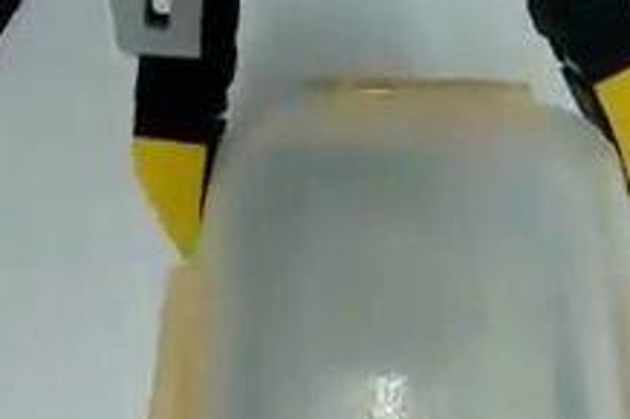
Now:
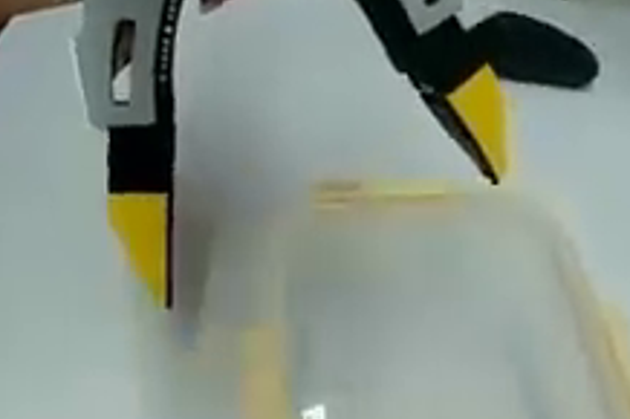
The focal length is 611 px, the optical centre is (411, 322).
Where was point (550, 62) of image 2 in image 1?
out of view
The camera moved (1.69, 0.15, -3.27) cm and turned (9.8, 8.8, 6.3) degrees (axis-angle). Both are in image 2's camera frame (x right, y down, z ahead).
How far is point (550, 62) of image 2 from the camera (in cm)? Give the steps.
Match in image 1: out of view, so can't triangulate
Estimated depth ≈ 39.6 cm
